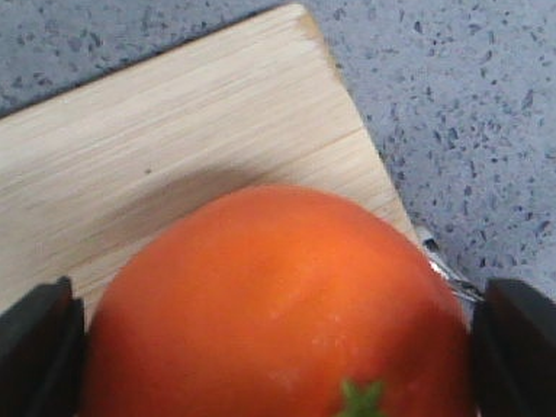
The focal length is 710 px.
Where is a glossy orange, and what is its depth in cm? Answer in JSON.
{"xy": [279, 398], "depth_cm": 9.6}
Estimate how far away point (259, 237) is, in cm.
11.1
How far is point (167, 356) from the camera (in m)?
0.101
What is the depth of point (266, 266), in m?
0.106
